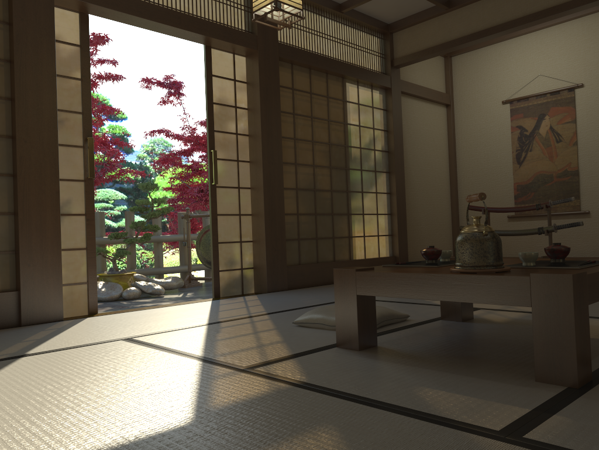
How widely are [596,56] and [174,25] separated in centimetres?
470

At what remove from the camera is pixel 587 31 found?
5.94 metres

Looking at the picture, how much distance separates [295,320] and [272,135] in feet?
7.84

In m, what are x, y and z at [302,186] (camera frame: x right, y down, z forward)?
(0.03, -0.39, 5.21)

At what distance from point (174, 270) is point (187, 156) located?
9.73ft

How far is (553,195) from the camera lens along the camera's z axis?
6.22 meters

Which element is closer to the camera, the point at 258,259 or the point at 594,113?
the point at 258,259

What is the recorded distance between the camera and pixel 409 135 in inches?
257

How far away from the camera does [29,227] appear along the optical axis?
3365 millimetres

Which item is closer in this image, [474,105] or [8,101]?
[8,101]

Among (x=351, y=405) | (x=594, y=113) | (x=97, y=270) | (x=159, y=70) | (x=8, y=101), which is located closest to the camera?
(x=351, y=405)

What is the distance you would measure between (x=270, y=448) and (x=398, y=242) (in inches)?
200

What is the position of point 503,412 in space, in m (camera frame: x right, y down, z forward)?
(0.56, 0.51, 1.41)

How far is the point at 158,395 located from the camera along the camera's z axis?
170 centimetres

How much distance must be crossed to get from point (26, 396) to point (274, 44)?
3.96m

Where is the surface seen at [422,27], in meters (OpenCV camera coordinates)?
(1.41, -2.26, 5.95)

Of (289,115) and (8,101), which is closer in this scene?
(8,101)

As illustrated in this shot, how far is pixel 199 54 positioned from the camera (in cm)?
1126

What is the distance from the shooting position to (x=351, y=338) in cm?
225

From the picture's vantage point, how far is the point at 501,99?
6.69 metres

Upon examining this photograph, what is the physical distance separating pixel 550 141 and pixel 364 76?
7.92 feet

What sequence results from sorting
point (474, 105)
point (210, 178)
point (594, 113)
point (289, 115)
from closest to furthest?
point (210, 178) → point (289, 115) → point (594, 113) → point (474, 105)

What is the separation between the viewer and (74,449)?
1275 mm
